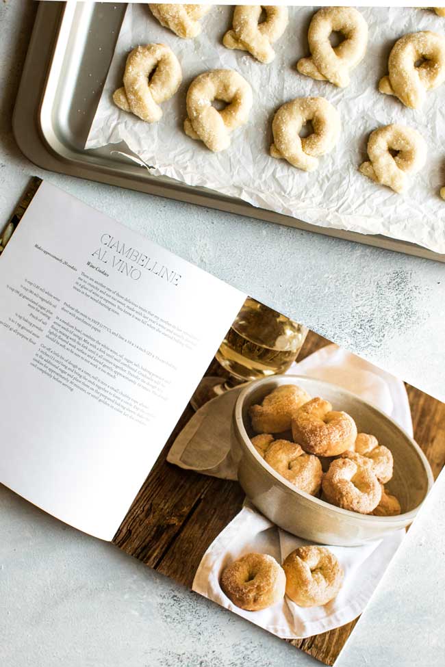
- Between the unbaked cookie dough ring at (210, 115) and pixel (87, 473), how far is it in centimetres? No need to be exact.
- 26 cm
- Taking 24 cm as the threshold, is the unbaked cookie dough ring at (210, 115) beyond it from the camera? Write 1 for yes and 0 for no.
- 1
- Straight-line distance, pixel (146, 460) to pixel (376, 321) in centimetres? No need to be exact.
- 19 cm
- Given 50 cm, is pixel (376, 321) nearer the camera than that? Write 1 for yes and 0 for no.
- 0
- How far does pixel (146, 460) lie from the point of view of this shot in centimetres? No need to be exact.
- 60 cm
- Estimate the distance between the camera and pixel (87, 473). In centimetres, please. No need to be exact.
- 60 cm
